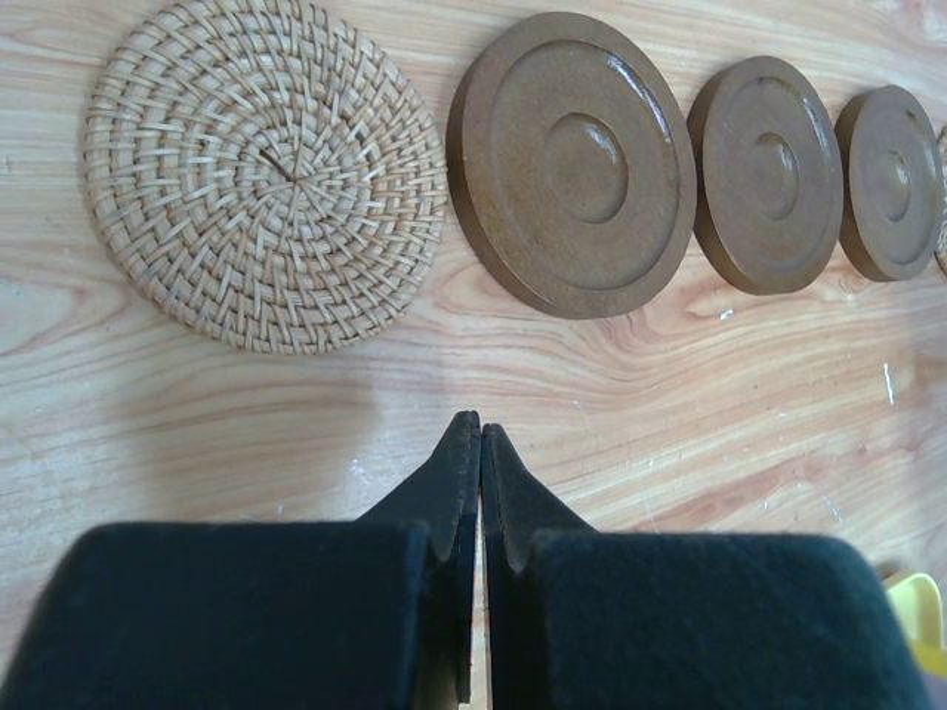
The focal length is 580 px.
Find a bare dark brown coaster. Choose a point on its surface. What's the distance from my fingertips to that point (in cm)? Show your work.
Where the fingertips would meet: pixel (479, 432), depth: about 14.9 cm
Bare dark brown coaster: pixel (882, 129), depth: about 31.7 cm
Forward = object depth - fingertip depth = 31.7 - 14.9 = 16.8 cm
Right of the fingertips: about 22.3 cm
Down from the fingertips: about -14.7 cm
Straight-line distance = sqrt(forward^2 + right^2 + down^2) = sqrt(16.8^2 + 22.3^2 + (-14.7)^2) = 31.6 cm
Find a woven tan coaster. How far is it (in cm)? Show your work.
Position in the image: (268, 178)
Opposite edges: (86, 176), (444, 176)
Size in pixels = 444 - 86 = 358 px
Actual size: about 9.7 cm
Depth = focal length * actual size / size in pixels = 580 * 9.7 / 358 = 15.7 cm
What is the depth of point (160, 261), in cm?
14.7
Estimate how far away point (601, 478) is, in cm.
22.9
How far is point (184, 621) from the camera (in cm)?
3.0
